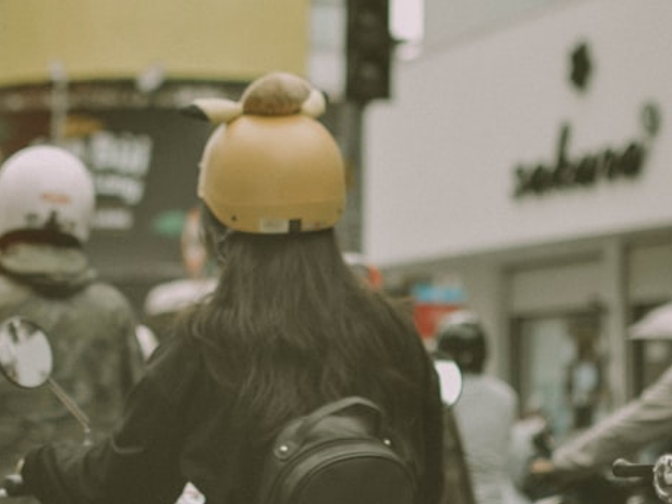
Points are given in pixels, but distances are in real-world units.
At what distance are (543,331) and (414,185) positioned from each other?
8.14ft

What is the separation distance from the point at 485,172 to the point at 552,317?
6.37ft

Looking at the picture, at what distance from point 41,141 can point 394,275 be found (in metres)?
6.71

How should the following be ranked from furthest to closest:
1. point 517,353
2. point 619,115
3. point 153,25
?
point 153,25 > point 517,353 > point 619,115

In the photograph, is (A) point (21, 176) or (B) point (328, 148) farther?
(A) point (21, 176)

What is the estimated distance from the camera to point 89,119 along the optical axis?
101 ft

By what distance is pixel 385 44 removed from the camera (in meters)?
10.6

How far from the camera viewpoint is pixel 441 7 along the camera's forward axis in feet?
90.0

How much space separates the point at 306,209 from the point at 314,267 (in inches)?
3.9

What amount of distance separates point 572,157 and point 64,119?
39.7 ft

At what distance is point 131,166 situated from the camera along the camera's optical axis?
101ft

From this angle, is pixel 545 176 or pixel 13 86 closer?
pixel 545 176

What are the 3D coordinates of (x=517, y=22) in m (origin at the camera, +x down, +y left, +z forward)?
(-2.45, -1.93, 22.01)

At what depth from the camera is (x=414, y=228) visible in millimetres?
24963

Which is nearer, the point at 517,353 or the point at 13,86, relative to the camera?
the point at 517,353

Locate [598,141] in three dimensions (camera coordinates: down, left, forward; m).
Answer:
(-1.08, -2.57, 20.28)

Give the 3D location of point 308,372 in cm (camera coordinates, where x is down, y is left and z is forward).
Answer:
(20, 5, 338)

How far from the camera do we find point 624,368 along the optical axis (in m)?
21.4

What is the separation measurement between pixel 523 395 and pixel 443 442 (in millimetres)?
21398

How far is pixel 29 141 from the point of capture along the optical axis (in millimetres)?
31706

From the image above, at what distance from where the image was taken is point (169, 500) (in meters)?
3.57

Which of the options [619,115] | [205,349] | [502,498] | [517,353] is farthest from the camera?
[517,353]

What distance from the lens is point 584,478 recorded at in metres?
6.47
